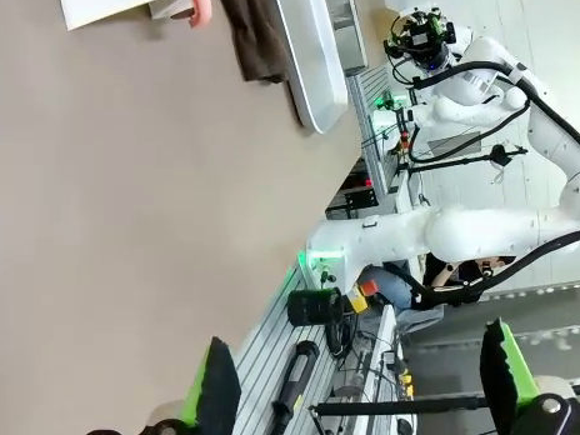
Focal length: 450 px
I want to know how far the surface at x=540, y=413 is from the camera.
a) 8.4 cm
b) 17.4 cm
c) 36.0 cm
a
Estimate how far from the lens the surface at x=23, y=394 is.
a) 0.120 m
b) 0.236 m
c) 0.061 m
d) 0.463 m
b
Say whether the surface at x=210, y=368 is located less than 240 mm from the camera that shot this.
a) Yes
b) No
a
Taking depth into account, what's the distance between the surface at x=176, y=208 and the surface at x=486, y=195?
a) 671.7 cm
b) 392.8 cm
b
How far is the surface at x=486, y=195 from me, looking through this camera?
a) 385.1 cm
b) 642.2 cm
a
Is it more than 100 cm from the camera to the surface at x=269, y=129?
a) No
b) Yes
a
